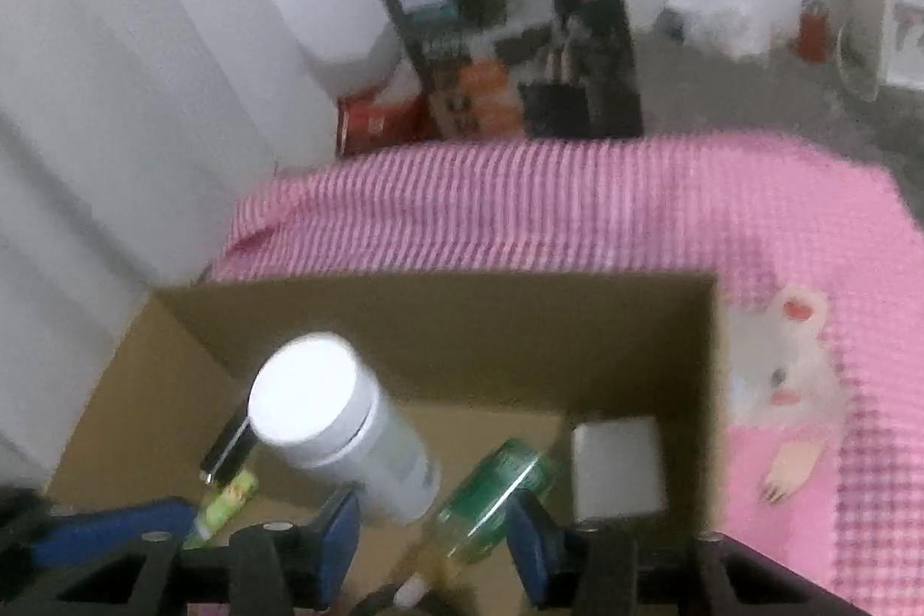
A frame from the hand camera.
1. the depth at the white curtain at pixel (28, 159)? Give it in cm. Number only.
83.2
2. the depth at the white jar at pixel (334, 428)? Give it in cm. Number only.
20.6
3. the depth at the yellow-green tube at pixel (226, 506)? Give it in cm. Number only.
31.3
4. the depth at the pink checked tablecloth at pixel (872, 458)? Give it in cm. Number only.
21.1
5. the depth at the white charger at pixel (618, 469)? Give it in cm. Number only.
24.0
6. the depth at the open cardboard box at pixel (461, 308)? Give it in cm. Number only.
23.2
